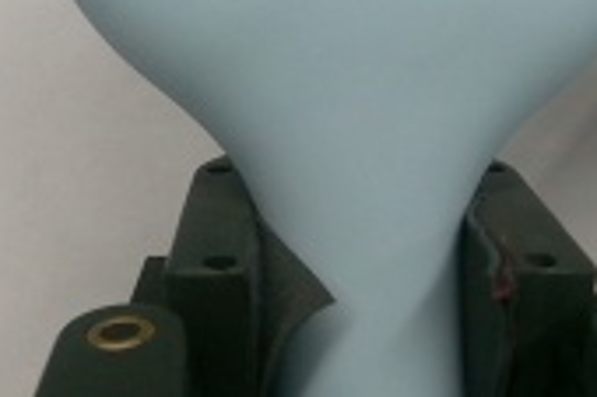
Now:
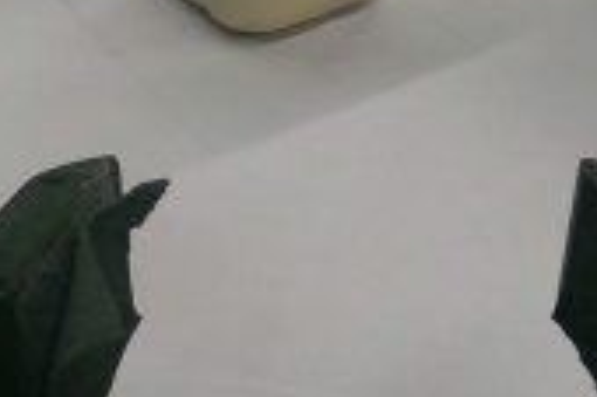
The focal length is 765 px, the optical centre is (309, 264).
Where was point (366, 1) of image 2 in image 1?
out of view
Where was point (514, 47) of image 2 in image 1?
out of view
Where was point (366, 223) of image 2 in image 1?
out of view
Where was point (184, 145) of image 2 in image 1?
out of view
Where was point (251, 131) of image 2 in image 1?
out of view
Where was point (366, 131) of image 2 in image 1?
out of view
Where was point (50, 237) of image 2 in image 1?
on the gripper
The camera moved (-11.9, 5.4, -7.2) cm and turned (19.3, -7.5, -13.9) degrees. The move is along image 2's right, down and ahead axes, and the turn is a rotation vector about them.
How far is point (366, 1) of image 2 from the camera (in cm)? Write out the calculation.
Match in image 1: out of view, so can't triangulate
Depth by eye ≈ 32.6 cm
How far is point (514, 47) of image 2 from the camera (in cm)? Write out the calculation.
Match in image 1: out of view, so can't triangulate
Depth by eye ≈ 30.9 cm
